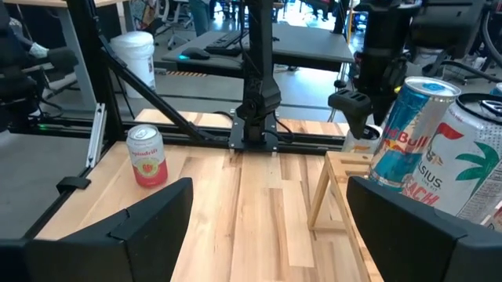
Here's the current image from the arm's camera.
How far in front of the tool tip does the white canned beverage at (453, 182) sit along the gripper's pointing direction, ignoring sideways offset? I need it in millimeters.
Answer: 66
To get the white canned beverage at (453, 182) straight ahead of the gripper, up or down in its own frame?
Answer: down
